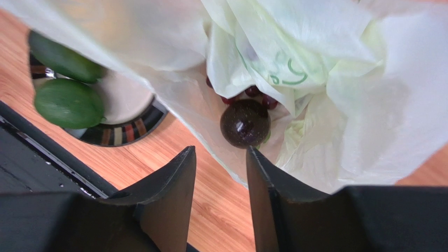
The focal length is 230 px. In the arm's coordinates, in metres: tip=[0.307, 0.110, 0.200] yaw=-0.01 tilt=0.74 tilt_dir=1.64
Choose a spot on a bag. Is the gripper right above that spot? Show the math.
Bag: at (344, 57)
Going straight down, the gripper lands at: (229, 123)
Offset right in the image ~ 0.087 m
Offset up in the image ~ 0.062 m
Image right, in the arm's axes = (cos(yaw), sin(yaw)) = (cos(-0.01), sin(-0.01)) = (1.000, -0.010)
Image up, in the arm's axes = (-sin(yaw), cos(yaw)) = (0.010, 1.000)
Move = offset right * image right + offset up * image up = 0.087 * (1.000, -0.010) + 0.062 * (0.010, 1.000) = (0.088, 0.061) m
Target = tip + move = (0.307, 0.110) + (0.088, 0.061) = (0.395, 0.171) m
Distance to move = sqrt(0.088**2 + 0.061**2) = 0.107 m
Lined up (within 0.02 m)? 0.107 >= 0.02, so no
